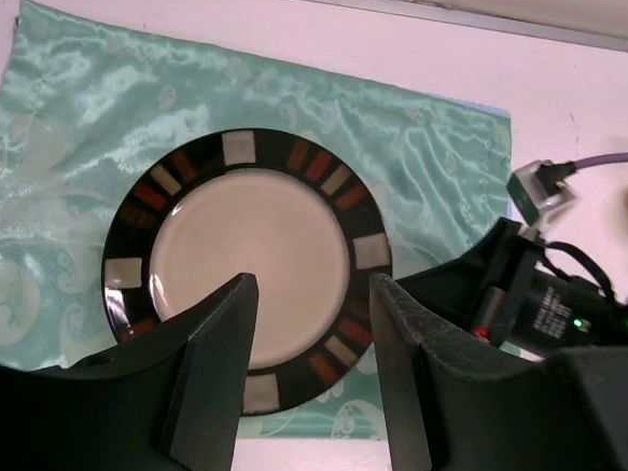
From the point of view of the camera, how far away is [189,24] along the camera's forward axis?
0.454m

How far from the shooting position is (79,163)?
399mm

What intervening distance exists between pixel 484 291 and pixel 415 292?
0.049 metres

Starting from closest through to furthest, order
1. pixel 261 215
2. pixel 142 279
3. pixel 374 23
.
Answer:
pixel 142 279
pixel 261 215
pixel 374 23

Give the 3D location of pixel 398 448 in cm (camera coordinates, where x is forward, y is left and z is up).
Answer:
(9.4, -1.9, -4.8)

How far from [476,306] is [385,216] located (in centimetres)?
18.9

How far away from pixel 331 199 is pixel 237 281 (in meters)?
0.284

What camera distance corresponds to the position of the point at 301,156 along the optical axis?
40.6cm

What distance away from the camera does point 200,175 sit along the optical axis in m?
0.401

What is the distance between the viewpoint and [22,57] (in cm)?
40.8

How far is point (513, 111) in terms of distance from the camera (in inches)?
20.81

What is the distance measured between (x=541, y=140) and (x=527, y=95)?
64mm

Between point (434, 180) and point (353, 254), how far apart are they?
152mm

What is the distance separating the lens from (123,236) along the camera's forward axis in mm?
368

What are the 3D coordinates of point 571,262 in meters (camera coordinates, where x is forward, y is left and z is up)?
(0.496, -0.311, -0.033)

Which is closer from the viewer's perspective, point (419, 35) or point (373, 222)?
point (373, 222)

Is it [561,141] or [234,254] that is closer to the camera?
[234,254]

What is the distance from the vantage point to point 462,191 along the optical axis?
1.587 feet

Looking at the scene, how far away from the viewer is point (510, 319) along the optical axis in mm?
266

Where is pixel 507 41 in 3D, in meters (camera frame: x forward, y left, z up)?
(0.554, -0.261, 0.261)

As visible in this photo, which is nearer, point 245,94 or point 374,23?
point 245,94

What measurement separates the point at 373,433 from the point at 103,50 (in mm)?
465

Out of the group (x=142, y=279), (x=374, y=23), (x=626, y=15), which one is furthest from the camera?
(x=626, y=15)
